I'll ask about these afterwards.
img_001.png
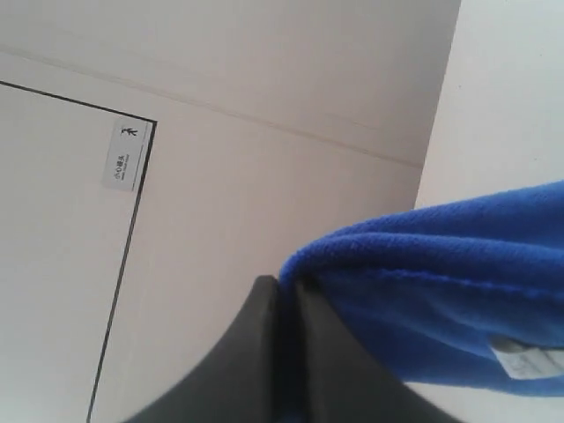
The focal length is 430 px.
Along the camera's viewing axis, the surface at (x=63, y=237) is 728 mm out.
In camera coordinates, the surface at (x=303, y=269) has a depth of 112 mm.
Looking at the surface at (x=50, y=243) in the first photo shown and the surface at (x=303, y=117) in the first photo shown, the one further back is the surface at (x=303, y=117) in the first photo shown.
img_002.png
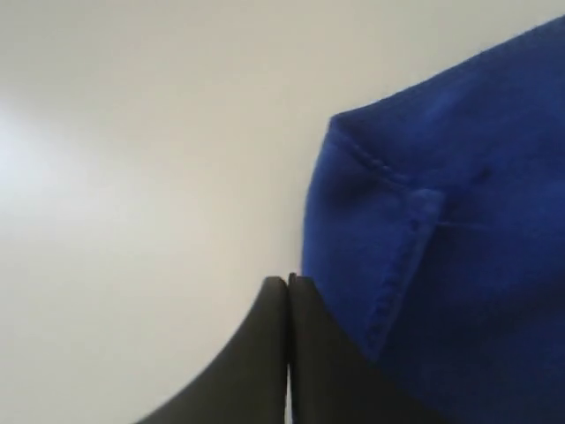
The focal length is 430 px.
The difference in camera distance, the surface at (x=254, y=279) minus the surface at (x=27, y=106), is -90 mm.
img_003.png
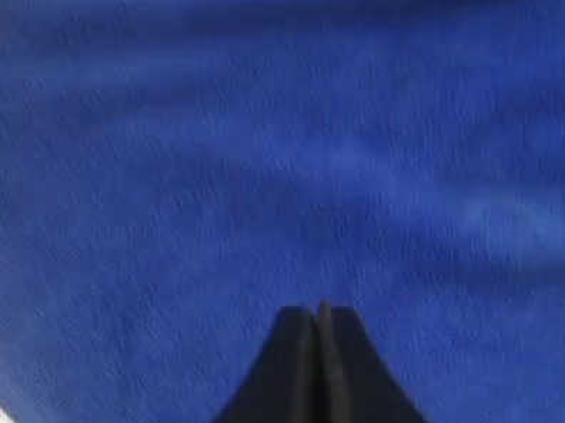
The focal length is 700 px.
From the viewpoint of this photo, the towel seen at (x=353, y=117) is 209 mm away.
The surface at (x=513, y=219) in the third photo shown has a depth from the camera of 215 mm.
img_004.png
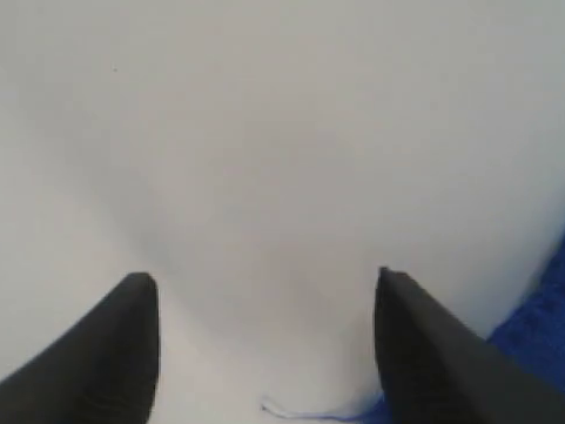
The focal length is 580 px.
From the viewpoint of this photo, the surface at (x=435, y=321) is 97 mm away.
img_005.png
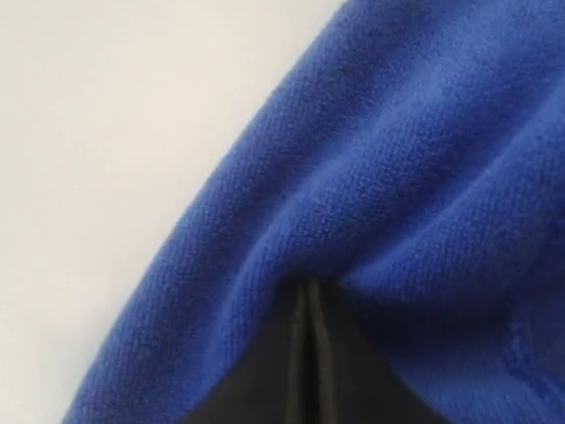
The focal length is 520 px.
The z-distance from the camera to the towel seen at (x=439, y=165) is 110 mm.
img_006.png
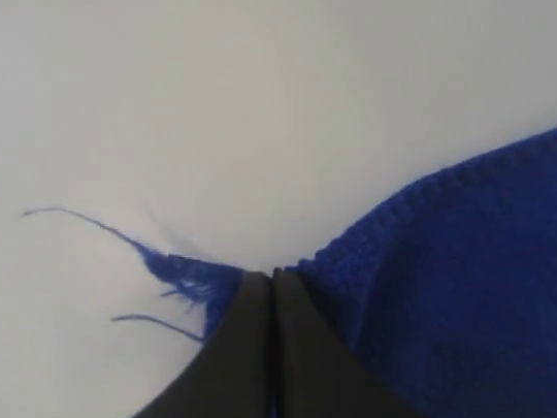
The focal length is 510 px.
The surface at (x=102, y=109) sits 140 mm from the camera.
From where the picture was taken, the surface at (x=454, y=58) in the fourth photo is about 151 mm away.
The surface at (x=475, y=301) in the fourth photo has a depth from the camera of 158 mm.
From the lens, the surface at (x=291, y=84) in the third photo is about 206 mm away.
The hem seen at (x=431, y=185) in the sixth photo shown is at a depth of 129 mm.
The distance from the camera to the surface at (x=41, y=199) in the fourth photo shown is 168 mm.
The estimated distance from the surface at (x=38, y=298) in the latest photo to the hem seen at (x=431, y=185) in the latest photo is 108 mm.
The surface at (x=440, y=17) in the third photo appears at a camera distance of 208 mm.
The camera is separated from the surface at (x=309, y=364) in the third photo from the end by 166 mm.
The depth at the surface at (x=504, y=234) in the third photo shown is 215 mm.
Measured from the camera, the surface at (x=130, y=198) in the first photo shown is 757 mm away.
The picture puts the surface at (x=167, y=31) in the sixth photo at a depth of 139 mm.
